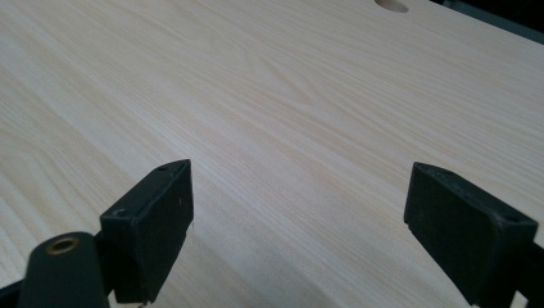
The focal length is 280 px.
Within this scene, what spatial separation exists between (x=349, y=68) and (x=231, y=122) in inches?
5.29

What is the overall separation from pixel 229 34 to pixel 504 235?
25.8cm

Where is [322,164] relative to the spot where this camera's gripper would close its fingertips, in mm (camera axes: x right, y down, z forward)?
(24, -2, 66)

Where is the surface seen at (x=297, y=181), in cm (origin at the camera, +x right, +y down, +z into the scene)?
(1.6, 1.6, 16.7)

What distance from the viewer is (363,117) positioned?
0.216 m

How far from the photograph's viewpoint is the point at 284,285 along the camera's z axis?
0.128 m

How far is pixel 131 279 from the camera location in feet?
0.211

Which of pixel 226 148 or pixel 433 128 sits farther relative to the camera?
pixel 433 128

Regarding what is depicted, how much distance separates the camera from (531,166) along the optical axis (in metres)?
0.210

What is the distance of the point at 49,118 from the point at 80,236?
14.8cm

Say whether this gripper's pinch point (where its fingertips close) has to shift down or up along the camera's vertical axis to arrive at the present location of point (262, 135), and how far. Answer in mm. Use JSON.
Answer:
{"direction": "up", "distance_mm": 21}

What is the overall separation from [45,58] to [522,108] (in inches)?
16.13

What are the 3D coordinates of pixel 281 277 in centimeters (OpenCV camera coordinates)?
(0.5, 5.8, 13.0)

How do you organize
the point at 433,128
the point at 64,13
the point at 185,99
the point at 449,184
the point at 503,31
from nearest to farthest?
the point at 449,184 < the point at 185,99 < the point at 433,128 < the point at 64,13 < the point at 503,31

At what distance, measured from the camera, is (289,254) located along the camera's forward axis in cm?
13.8

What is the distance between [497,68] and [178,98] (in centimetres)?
34.1

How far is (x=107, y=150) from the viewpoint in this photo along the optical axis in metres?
0.161

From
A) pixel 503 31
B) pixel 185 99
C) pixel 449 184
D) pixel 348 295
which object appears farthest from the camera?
pixel 503 31

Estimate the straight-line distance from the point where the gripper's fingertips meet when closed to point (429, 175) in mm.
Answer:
48

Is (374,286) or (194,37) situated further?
(194,37)

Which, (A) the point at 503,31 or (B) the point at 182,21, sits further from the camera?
(A) the point at 503,31

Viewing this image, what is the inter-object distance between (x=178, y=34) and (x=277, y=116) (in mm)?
131

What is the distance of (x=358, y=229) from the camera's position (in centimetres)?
15.2

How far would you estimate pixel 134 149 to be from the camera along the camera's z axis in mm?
164

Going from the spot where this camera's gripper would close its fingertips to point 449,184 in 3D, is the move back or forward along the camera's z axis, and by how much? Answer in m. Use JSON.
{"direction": "back", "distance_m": 0.030}

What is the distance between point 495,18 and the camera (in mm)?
1459

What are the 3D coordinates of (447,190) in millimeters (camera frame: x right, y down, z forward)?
(52, 10, 81)
